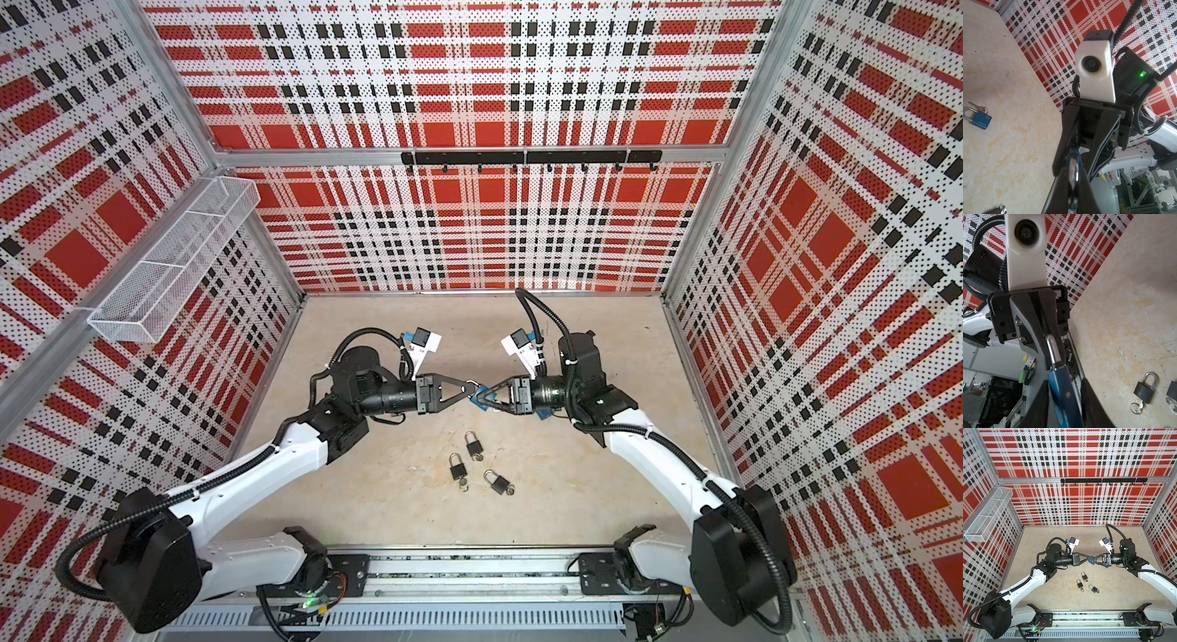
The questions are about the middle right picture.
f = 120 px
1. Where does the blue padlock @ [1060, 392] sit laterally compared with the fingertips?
Measured left/right from the fingertips, the blue padlock @ [1060, 392] sits 0.1 cm left.
